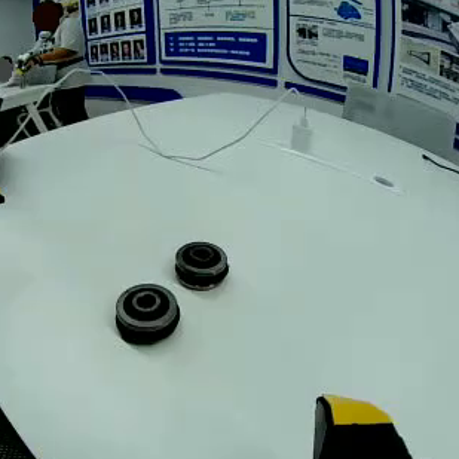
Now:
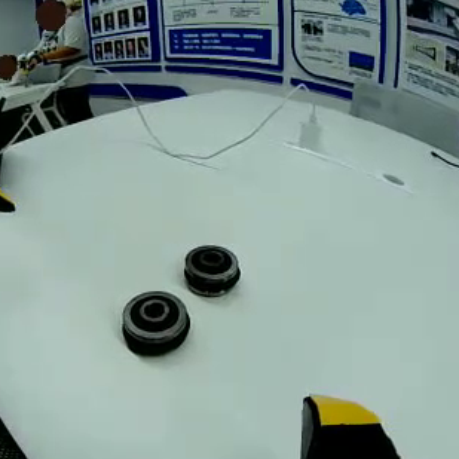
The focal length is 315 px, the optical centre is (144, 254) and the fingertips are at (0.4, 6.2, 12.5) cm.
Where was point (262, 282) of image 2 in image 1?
[253, 279]
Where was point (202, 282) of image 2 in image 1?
[192, 276]
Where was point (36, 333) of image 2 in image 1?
[32, 326]
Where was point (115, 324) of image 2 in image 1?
[107, 314]
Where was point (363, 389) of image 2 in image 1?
[365, 387]
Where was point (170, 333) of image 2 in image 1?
[160, 323]
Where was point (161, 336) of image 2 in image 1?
[152, 325]
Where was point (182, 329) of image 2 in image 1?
[172, 319]
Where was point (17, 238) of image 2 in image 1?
[13, 235]
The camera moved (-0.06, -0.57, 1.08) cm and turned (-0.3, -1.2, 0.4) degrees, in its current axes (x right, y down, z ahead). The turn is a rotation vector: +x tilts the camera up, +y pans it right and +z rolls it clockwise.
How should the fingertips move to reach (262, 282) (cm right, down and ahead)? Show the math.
Same point in image 1: (253, 279)
Lens distortion: small
With the camera's turn undone = (253, 279) rotated by (0.3, 1.2, -0.4) degrees = (261, 277)
Parallax in y = 277 − 282 = -5 px, too small to triangulate
Depth by eye ≈ 24.2 cm
Right of the camera ≈ 9.6 cm
Down from the camera ≈ 2.3 cm
From the fingertips = (right, down, depth) − fingertips = (9.6, 2.3, 24.2) − (0.4, 6.2, 12.5) = (9.2, -3.9, 11.7) cm
Between the fingers? no
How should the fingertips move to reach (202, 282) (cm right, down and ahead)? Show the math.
Same point in image 1: (192, 276)
Lens distortion: small
With the camera's turn undone = (192, 276) rotated by (0.3, 1.2, -0.4) degrees = (199, 274)
Parallax in y = 274 − 282 = -8 px, too small to triangulate
Depth by eye ≈ 22.9 cm
Right of the camera = (x − centre x) × depth / focal length = (202 − 144) × 22.9 / 315 = 4.2 cm
Down from the camera = (y − centre y) × depth / focal length = (282 − 254) × 22.9 / 315 = 2.0 cm
From the fingertips = (right, down, depth) − fingertips = (4.2, 2.0, 22.9) − (0.4, 6.2, 12.5) = (3.8, -4.2, 10.4) cm
Between the fingers? no
